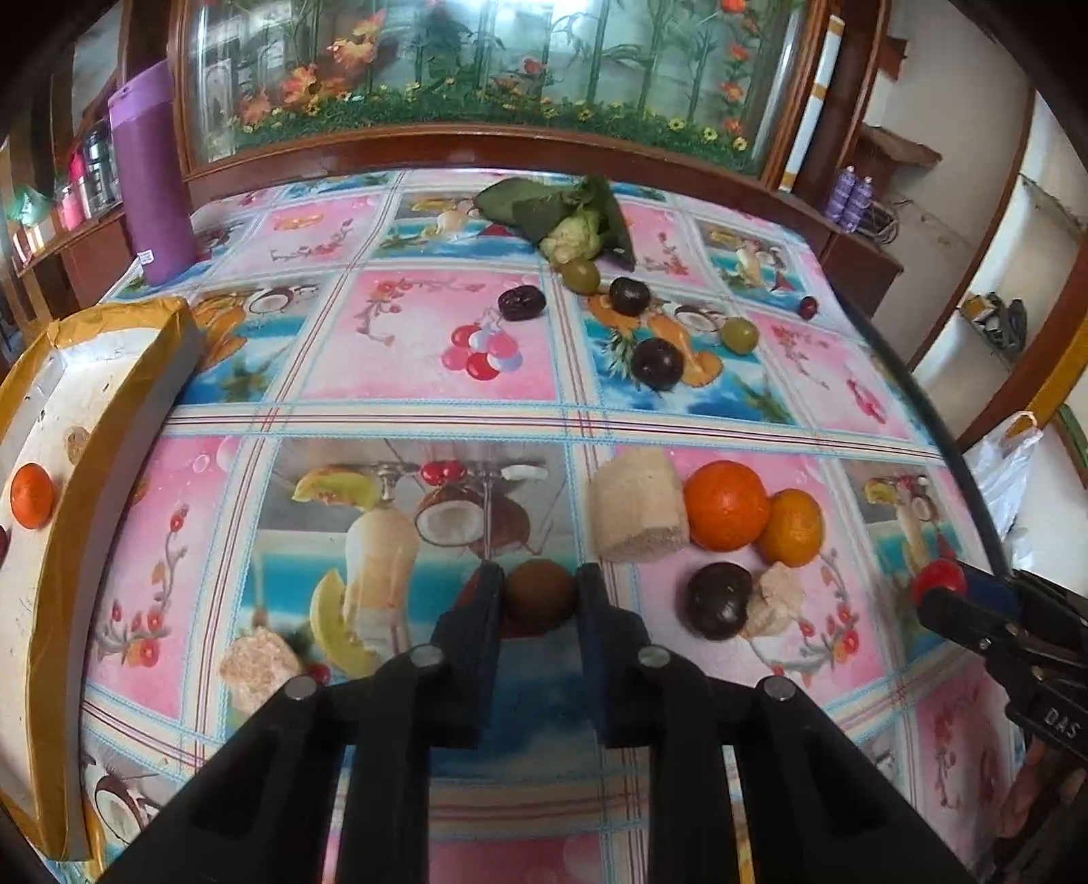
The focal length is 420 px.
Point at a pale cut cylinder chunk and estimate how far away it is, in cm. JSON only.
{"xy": [637, 505], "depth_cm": 13.1}
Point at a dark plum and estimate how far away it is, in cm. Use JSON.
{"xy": [720, 599], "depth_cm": 12.3}
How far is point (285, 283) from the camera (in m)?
0.234
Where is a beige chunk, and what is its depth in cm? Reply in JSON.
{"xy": [772, 602], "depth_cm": 12.6}
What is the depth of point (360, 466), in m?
0.157
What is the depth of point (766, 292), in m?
0.324
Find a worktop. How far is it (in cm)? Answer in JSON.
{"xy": [434, 355], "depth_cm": 20.1}
